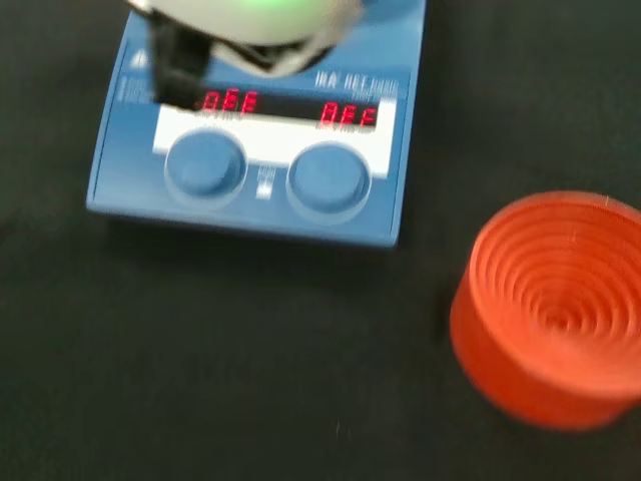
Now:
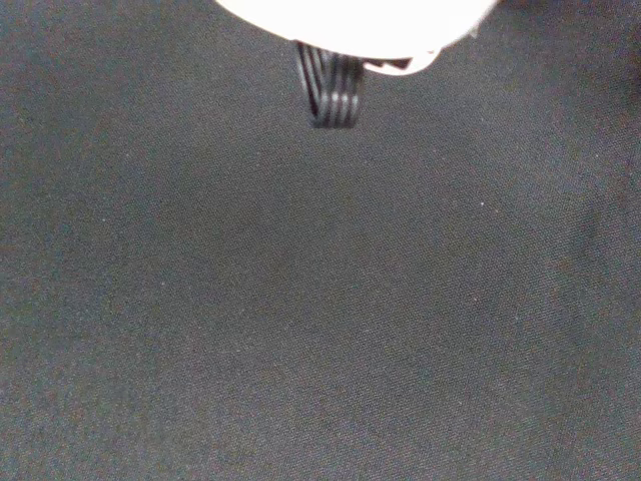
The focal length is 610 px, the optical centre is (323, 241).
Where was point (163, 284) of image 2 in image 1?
out of view
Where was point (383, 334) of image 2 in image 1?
out of view
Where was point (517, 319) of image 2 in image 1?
out of view
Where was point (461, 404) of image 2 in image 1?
out of view
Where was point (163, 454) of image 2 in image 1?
out of view
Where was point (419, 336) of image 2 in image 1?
out of view
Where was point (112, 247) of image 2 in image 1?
out of view
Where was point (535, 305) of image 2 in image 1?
out of view
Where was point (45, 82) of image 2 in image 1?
out of view
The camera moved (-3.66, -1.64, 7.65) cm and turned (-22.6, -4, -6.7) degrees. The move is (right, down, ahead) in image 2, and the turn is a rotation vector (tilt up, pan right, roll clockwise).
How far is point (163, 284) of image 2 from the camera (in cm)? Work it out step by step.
Match in image 1: out of view, so can't triangulate
Depth by eye ≈ 20.8 cm
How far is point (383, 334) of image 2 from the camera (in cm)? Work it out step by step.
Match in image 1: out of view, so can't triangulate
Depth by eye ≈ 20.6 cm
